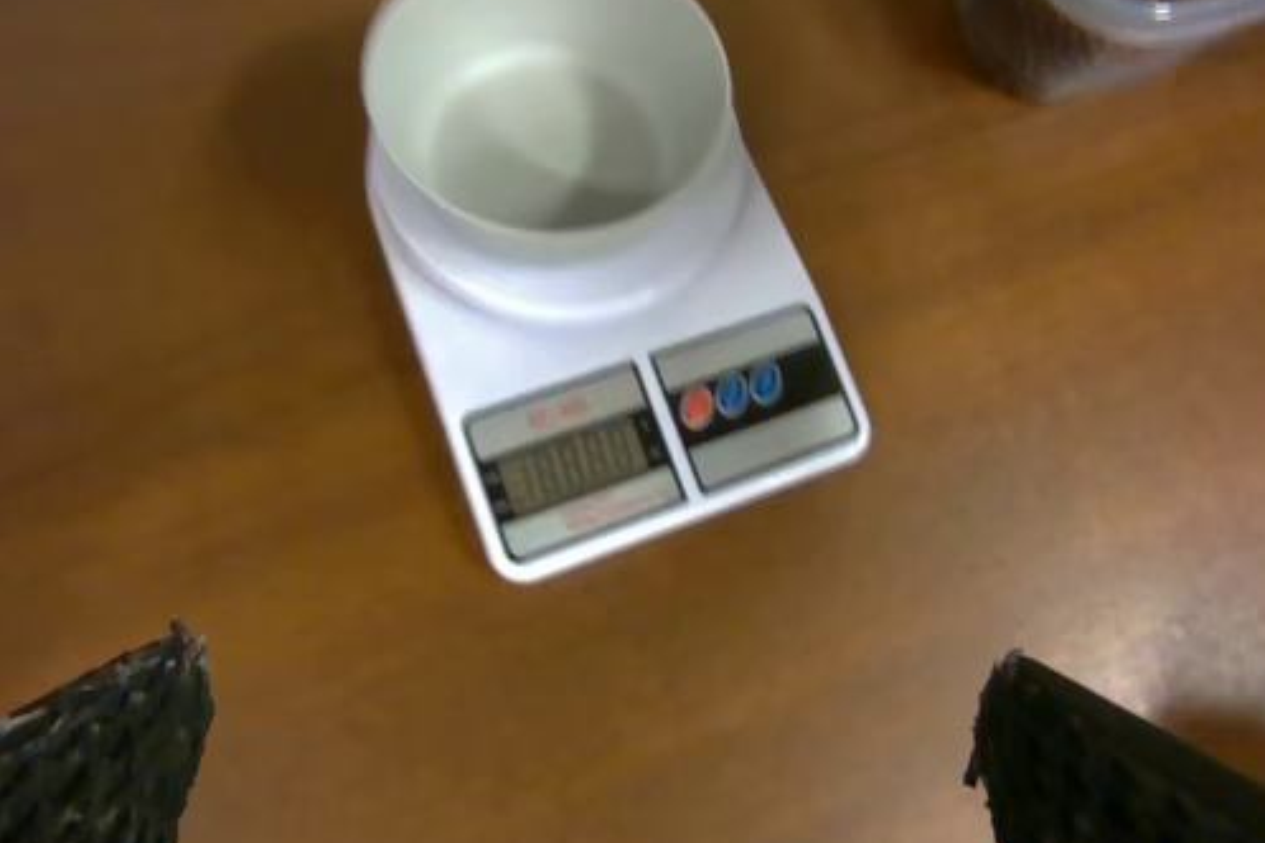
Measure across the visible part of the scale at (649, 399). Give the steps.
Actual span ≈ 15.1 cm
Opposite edges: (427, 372), (789, 238)
Span in the image = √((789 - 427)² + (372 - 238)²) = 386 px
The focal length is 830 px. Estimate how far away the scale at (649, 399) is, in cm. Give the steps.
Distance from the camera = focal length · actual span / span in the image = 830 · 15.1 / 386 = 32.5 cm
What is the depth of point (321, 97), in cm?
35.9
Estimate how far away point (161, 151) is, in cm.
34.4
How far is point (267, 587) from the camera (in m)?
0.293
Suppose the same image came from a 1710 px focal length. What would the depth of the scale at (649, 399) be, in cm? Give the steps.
Distance from the camera = focal length · actual span / span in the image = 1710 · 15.1 / 386 = 66.9 cm
